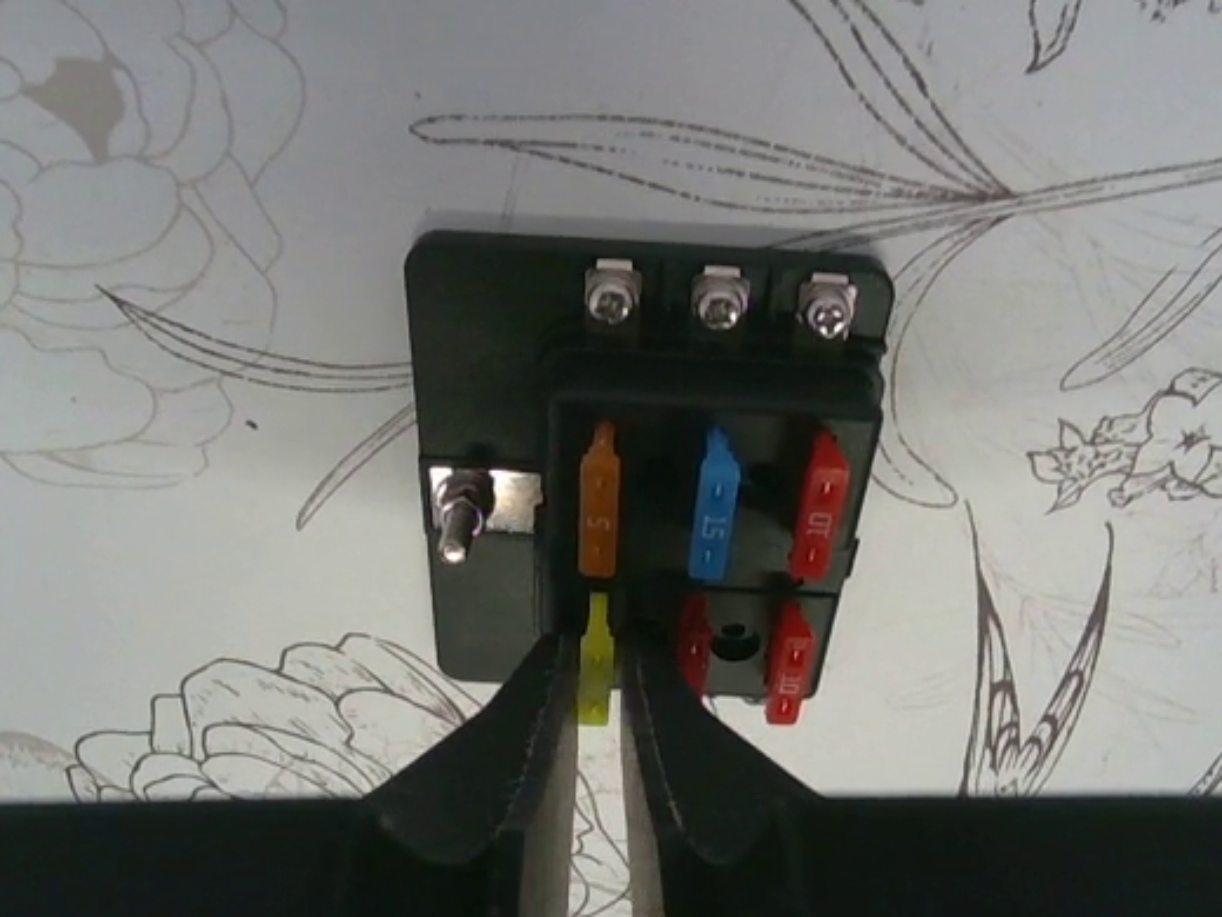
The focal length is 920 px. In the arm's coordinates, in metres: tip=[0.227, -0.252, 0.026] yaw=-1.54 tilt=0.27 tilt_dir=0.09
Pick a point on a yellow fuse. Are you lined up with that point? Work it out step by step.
Yellow fuse: pixel (595, 652)
Going straight down, the gripper lands at: (568, 652)
Error right in the image ~ 0.004 m
Error up in the image ~ 0.004 m
Image right, in the arm's axes = (cos(yaw), sin(yaw)) = (cos(-1.54), sin(-1.54)) = (0.031, -1.000)
Image up, in the arm's axes = (-sin(yaw), cos(yaw)) = (1.000, 0.031)
Move = error right * image right + error up * image up = 0.004 * (0.031, -1.000) + 0.004 * (1.000, 0.031) = (0.004, -0.004) m
New position = tip + move = (0.227, -0.252) + (0.004, -0.004) = (0.231, -0.256) m
Length of the move = sqrt(0.004**2 + (-0.004)**2) = 0.006 m
Lined up (within 0.02 m)? 0.006 < 0.02, so yes
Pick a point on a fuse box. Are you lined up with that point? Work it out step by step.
Fuse box: pixel (654, 445)
Going straight down, the gripper lands at: (568, 652)
Error right in the image ~ 0.013 m
Error up in the image ~ 0.037 m
Image right, in the arm's axes = (cos(yaw), sin(yaw)) = (cos(-1.54), sin(-1.54)) = (0.031, -1.000)
Image up, in the arm's axes = (-sin(yaw), cos(yaw)) = (1.000, 0.031)
Move = error right * image right + error up * image up = 0.013 * (0.031, -1.000) + 0.037 * (1.000, 0.031) = (0.037, -0.012) m
New position = tip + move = (0.227, -0.252) + (0.037, -0.012) = (0.264, -0.264) m
Length of the move = sqrt(0.037**2 + (-0.012)**2) = 0.039 m
Lined up (within 0.02 m)? 0.039 >= 0.02, so no
